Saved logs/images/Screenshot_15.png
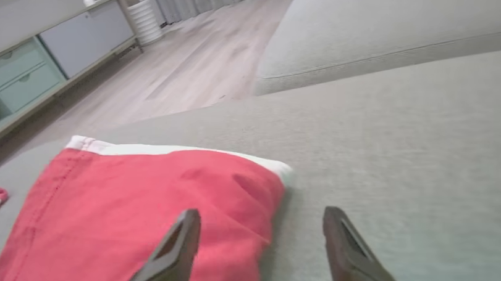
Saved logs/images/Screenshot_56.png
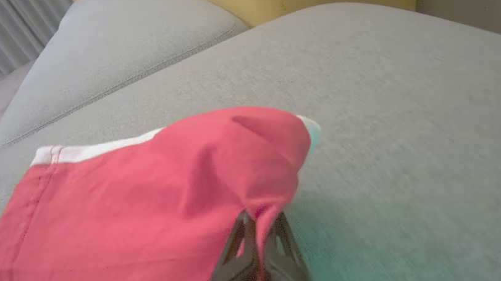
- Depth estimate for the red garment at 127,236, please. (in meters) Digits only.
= 0.13
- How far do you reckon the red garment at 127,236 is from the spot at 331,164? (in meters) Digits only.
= 0.12
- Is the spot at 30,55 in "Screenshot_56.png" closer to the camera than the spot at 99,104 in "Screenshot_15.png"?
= no
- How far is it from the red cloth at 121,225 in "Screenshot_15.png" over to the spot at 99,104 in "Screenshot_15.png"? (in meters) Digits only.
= 2.13
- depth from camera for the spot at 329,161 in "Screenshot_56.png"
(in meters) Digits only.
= 0.18
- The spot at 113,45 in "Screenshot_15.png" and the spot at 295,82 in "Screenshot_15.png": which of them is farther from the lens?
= spot at 113,45 in "Screenshot_15.png"
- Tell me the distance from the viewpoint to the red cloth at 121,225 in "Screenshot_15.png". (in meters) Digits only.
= 0.16
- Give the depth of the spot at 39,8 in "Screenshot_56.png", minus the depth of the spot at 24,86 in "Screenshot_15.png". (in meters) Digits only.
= 1.15
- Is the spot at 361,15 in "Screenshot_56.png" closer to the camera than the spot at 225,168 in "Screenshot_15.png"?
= no
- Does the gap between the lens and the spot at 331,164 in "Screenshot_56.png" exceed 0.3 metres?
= no
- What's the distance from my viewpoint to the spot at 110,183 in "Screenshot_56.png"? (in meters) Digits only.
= 0.15
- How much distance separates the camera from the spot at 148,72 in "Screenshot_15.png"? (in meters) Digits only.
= 2.34
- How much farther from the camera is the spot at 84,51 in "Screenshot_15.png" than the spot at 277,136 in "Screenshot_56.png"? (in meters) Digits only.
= 2.30
